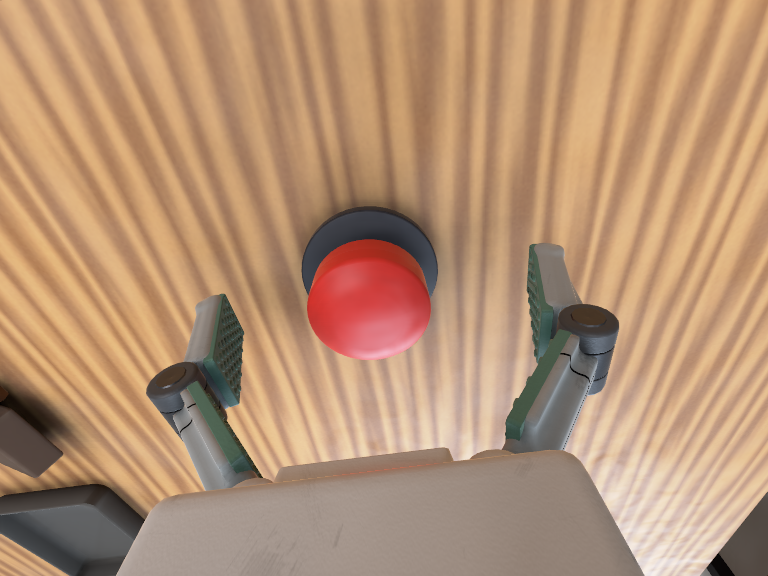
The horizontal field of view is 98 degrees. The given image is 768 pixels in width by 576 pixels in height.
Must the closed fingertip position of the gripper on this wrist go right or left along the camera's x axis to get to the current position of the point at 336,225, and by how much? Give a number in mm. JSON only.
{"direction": "left", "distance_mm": 19}

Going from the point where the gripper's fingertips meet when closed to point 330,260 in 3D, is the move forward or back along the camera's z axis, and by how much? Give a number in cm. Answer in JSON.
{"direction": "back", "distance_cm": 2.2}

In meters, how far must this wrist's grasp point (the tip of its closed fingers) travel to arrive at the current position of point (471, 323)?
0.07

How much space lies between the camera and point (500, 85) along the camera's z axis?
5.40 inches

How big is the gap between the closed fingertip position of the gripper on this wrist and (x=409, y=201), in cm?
4.6

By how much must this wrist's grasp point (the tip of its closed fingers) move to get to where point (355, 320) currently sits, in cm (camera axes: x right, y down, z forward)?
(-0.8, 1.2, -2.4)

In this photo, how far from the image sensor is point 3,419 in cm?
20.3

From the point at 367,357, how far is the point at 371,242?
0.165 ft

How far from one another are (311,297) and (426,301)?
0.05 m

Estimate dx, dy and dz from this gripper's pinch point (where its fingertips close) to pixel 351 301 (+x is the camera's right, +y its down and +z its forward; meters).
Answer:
(-0.009, 0.004, -0.029)

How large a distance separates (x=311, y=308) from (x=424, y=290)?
0.05 metres

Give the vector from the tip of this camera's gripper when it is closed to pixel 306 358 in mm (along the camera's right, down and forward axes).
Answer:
(-46, 43, 54)

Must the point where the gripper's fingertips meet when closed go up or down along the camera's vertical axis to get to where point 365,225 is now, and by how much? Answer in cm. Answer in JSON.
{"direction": "up", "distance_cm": 3.0}

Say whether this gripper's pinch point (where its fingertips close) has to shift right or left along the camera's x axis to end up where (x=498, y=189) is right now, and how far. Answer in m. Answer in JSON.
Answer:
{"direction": "right", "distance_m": 0.058}

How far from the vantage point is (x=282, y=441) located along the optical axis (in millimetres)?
255

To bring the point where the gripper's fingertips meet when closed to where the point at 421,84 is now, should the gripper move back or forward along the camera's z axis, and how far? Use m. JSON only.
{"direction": "back", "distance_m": 0.022}

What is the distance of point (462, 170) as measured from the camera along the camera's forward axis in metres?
0.15

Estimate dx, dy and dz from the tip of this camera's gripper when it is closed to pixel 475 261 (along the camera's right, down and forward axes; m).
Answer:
(0.052, -0.016, 0.021)

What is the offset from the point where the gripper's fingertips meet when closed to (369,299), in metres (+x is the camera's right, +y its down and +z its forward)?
(-0.002, 0.003, -0.029)

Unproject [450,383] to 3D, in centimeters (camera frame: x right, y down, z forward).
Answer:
(4.5, 6.5, 22.7)
